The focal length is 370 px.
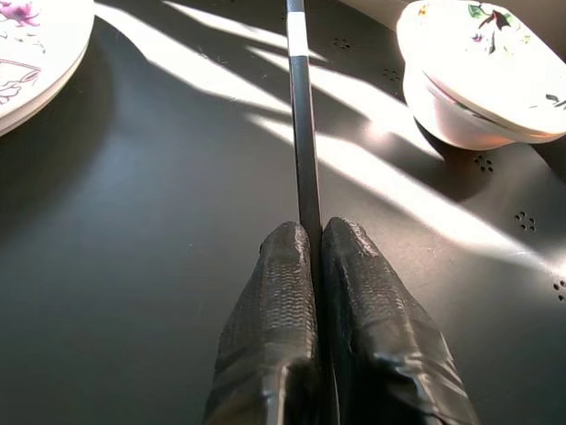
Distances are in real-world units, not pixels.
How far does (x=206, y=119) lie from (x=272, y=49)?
3.87 inches

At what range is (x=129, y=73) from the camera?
0.241 m

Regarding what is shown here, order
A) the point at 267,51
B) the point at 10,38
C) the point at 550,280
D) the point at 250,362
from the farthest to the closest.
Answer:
the point at 267,51 > the point at 550,280 > the point at 10,38 > the point at 250,362

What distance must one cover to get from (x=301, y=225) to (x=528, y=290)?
21.6cm

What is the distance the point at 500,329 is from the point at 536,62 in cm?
20.9

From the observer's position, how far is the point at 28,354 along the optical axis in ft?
0.487

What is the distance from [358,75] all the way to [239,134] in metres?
0.131

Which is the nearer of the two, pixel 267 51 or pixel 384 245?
pixel 384 245

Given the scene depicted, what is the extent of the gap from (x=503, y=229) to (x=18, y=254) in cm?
28.9

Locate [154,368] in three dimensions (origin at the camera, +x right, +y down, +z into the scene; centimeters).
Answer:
(-5.5, 6.6, 15.7)

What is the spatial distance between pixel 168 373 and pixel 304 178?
10.9 centimetres

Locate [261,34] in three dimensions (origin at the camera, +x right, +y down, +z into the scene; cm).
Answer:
(-1.7, -14.4, 29.8)

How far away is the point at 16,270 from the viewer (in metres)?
0.163

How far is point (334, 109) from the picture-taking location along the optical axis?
27.6 cm

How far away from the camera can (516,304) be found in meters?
0.228

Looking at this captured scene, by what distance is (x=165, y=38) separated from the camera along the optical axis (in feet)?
0.876

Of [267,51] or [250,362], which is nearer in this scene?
[250,362]

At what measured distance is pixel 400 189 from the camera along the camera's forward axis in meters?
0.252

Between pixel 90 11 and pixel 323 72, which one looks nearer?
pixel 90 11

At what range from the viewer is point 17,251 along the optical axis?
16.7cm

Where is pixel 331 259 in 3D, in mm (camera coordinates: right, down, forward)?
(10, 10, 79)

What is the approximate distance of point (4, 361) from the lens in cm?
14.5

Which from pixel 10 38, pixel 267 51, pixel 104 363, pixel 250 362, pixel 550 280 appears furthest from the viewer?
pixel 267 51
